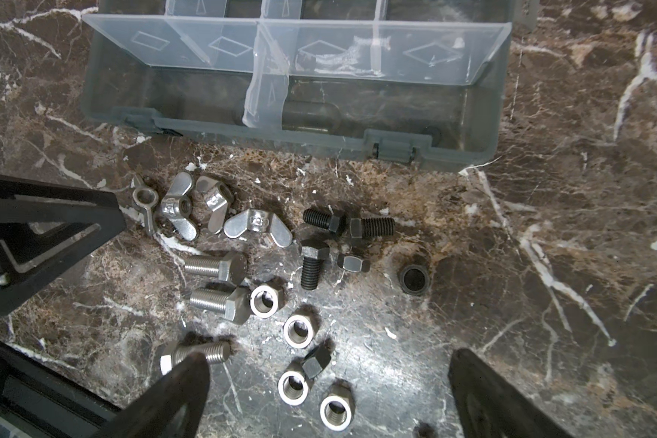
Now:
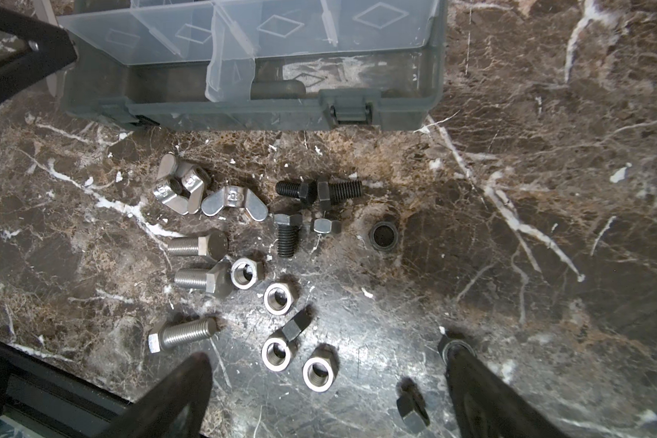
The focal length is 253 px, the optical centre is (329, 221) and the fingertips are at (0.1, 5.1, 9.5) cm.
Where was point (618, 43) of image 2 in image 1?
out of view
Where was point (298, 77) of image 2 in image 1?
[333, 101]
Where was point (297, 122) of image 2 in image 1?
[331, 151]
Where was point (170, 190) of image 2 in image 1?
[191, 206]
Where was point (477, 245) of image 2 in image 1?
[508, 297]
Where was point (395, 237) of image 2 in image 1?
[426, 281]
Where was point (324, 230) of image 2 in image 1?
[354, 269]
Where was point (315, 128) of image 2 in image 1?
[348, 157]
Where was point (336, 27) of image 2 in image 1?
[383, 59]
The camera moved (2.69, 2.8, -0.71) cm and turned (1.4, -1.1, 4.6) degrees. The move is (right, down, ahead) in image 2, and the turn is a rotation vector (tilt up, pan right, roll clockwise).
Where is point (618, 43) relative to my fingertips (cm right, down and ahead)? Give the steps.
Match in image 1: out of view, so can't triangulate
Depth by eye ≈ 17.0 cm
Right of the camera ≈ 19.5 cm
Down from the camera ≈ -11.2 cm
Offset = (right, down, depth) - fingertips = (19.5, -11.2, 17.0) - (0.1, 5.1, 9.5) = (19.4, -16.3, 7.5) cm
Would closing now pinch that exact spot? no
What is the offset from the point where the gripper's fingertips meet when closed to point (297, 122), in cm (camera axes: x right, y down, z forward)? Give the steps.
Match in image 1: (331, 151)
Lens distortion: small
Without the rotation = (331, 151) rotated by (-1.4, 1.1, -4.6) degrees = (330, 157)
Disparity in y = 157 - 122 = 35 px
Pixels from centre = 157 - 221 = -64 px
Depth = (focal length * move down - pixels from centre * move ahead) / disparity = (253 * 2.8 - (-64) * (-0.71)) / 35 = (708.4 - 45.44) / 35 = 662.96 / 35 = 18.9 cm
Right of the camera ≈ -2.4 cm
Down from the camera ≈ -6.8 cm
Offset = (right, down, depth) - fingertips = (-2.4, -6.8, 18.9) - (0.1, 5.1, 9.5) = (-2.5, -11.9, 9.4) cm
Would closing now pinch that exact spot? no
